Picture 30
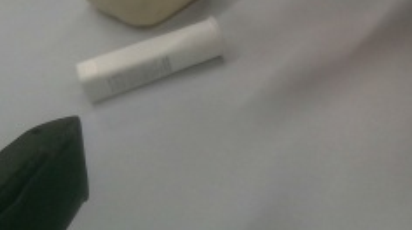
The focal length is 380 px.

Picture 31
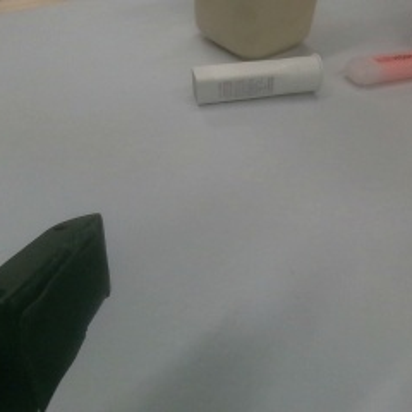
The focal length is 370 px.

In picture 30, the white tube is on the left.
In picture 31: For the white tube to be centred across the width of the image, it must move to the left.
